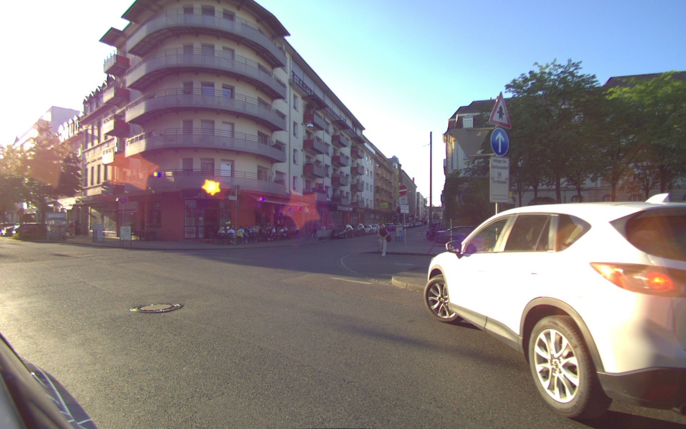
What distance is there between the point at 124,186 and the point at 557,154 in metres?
35.4

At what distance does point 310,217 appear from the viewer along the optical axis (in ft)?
137

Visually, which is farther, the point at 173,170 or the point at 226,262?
the point at 173,170

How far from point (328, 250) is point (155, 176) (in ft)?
46.0

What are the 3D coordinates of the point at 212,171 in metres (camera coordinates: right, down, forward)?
(-9.61, -3.10, 27.38)

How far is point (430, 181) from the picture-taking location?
37134 millimetres

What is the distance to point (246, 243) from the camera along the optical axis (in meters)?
26.0

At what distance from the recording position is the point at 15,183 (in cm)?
4068

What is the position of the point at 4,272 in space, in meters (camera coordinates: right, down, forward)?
(-9.52, 1.66, 10.18)

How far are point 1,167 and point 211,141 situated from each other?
45.8m

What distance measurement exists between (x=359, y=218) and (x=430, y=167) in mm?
27996

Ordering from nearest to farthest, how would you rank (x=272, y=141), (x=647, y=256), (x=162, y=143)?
(x=647, y=256) → (x=162, y=143) → (x=272, y=141)

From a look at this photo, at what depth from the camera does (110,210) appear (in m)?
37.0

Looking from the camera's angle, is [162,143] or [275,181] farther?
[275,181]

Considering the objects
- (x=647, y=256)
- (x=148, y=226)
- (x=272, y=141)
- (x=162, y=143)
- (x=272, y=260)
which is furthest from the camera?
(x=272, y=141)

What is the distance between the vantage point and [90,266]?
11703mm

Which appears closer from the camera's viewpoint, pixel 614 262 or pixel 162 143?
pixel 614 262

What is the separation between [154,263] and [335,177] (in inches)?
1451

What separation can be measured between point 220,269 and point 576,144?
2563 cm

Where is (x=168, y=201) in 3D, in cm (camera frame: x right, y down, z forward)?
(-1282, -89, 2708)

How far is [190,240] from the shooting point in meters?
26.7

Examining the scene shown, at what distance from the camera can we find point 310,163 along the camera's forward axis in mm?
42386

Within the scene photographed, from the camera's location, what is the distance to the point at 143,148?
2660cm
